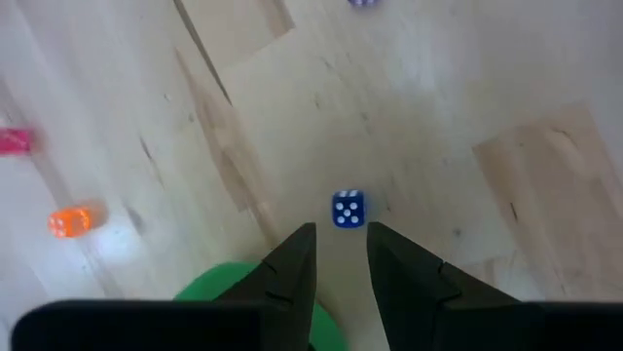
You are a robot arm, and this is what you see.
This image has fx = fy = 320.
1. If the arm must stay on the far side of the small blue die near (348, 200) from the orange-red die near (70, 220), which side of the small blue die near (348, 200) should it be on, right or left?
right
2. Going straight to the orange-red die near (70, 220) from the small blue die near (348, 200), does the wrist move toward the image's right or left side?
left
